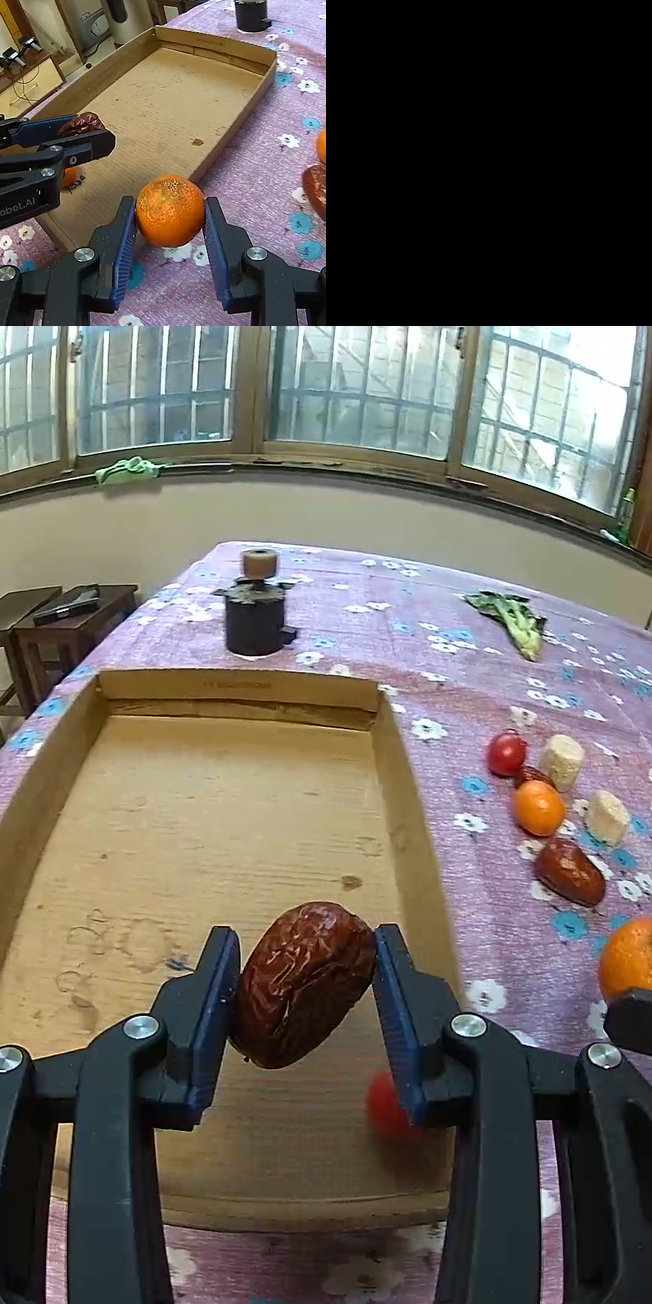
Operator: What's the range from the camera to the date at (321, 191)? A rough figure will do.
Robot: 18 centimeters
Operator: Not the pixel distance, the real one: how far is the date at (321, 191) from the black motor at (250, 11)? A rough figure will do.
Robot: 32 centimeters
Operator: Estimate the true distance between pixel (201, 236) and pixel (81, 20). A rough figure will do.
Robot: 225 centimeters
Operator: How far does the camera sit from the black motor at (250, 11)? A rough figure will do.
Robot: 36 centimeters
Operator: please estimate depth for pixel (306, 5)
A rough figure will do.
Robot: 42 centimeters
Operator: Distance from camera to pixel (81, 20): does it exceed 380 centimeters? Reply YES or NO.
Robot: NO
